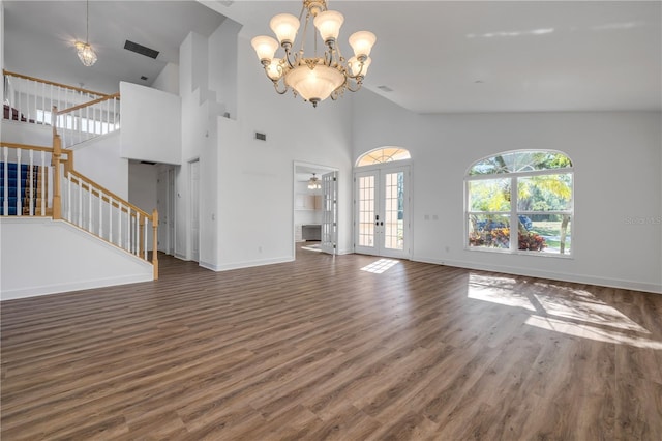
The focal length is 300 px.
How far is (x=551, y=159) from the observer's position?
553 centimetres

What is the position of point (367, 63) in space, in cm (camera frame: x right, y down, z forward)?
(39, -166, 317)

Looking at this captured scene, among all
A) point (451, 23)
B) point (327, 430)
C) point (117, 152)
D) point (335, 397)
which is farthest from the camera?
point (117, 152)

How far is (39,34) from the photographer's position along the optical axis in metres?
7.13

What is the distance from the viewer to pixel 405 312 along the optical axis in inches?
139

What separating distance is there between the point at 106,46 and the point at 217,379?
30.3 ft

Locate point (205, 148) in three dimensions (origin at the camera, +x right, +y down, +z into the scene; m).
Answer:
(-2.70, -1.55, 6.42)

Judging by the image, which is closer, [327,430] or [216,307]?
[327,430]

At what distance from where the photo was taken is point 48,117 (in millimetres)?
7355

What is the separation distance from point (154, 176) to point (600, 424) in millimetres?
10750

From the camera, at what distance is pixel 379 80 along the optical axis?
184 inches

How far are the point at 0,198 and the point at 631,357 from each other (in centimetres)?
871

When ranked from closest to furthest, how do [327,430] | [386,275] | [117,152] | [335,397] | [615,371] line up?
1. [327,430]
2. [335,397]
3. [615,371]
4. [386,275]
5. [117,152]

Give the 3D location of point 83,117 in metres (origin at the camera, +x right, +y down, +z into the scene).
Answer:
(-5.73, -2.38, 6.90)

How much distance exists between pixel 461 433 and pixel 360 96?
8.23 metres

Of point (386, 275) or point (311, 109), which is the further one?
point (311, 109)

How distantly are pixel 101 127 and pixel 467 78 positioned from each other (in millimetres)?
7613

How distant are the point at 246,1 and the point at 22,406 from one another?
166 inches

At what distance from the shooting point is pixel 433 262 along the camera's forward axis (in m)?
6.95

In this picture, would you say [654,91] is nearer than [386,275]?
Yes

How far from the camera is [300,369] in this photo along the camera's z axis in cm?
225

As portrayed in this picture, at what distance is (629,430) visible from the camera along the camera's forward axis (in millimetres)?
1644

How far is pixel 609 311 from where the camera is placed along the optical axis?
12.1ft
